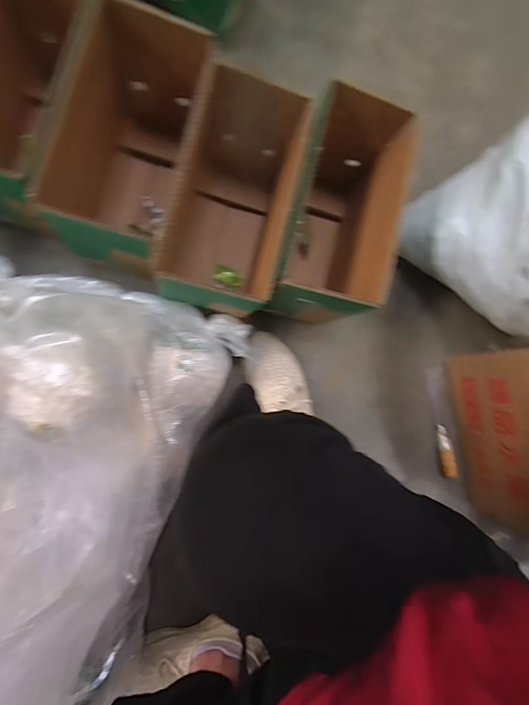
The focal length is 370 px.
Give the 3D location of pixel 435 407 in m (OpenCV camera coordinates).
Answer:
(0.325, 0.105, 0.700)

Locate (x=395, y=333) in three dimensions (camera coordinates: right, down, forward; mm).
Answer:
(243, -35, 687)

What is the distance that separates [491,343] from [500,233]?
0.204m

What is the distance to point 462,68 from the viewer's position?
74.9 cm

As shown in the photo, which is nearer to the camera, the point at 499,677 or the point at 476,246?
the point at 499,677

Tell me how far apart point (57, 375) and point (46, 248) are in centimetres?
30.5

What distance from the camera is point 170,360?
52.7 centimetres

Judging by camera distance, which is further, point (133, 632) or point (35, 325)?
point (133, 632)

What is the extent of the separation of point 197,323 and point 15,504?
0.323 m

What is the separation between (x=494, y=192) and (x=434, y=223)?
90 millimetres

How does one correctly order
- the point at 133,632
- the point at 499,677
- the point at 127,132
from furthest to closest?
the point at 127,132
the point at 133,632
the point at 499,677

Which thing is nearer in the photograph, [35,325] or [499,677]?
[499,677]

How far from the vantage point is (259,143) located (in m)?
0.564

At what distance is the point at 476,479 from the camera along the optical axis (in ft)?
2.204

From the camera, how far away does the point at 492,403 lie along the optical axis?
1.992 feet

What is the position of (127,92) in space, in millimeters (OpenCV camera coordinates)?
(-205, -390, 552)

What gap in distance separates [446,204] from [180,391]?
51.7 cm

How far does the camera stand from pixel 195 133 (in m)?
0.448

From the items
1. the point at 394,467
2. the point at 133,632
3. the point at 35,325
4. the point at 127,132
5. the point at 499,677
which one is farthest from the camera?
the point at 394,467

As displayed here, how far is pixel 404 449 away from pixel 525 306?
0.312 metres

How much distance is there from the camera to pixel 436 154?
0.740 m

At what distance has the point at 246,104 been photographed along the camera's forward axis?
50.6 centimetres

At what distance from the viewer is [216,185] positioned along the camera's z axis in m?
0.644
